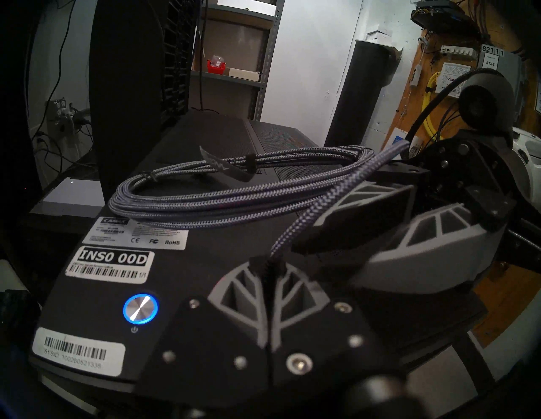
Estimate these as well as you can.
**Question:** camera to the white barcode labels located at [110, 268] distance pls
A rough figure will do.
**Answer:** 0.11 meters

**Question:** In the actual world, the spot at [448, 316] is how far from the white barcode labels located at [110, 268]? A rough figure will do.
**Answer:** 0.24 meters

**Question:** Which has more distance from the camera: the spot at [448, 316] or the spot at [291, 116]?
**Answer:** the spot at [291, 116]

